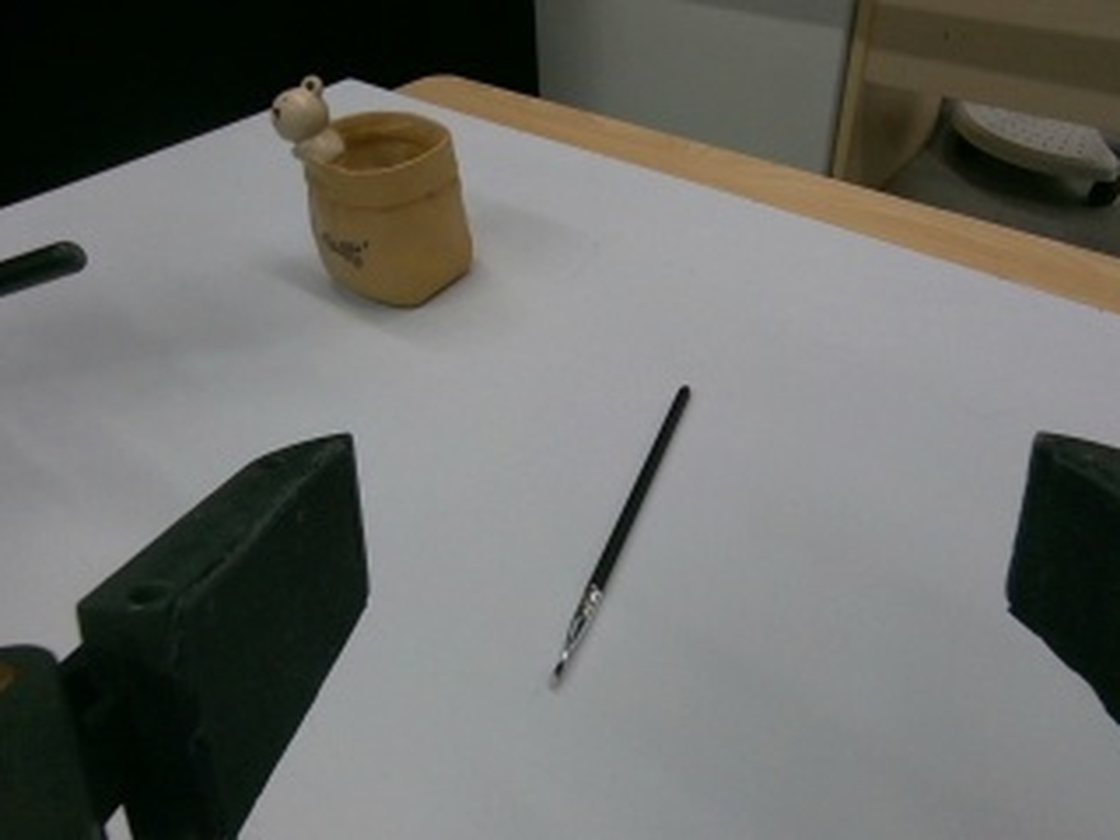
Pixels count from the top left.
- the cup measured width: 0.076 m
- range to the pen: 0.263 m
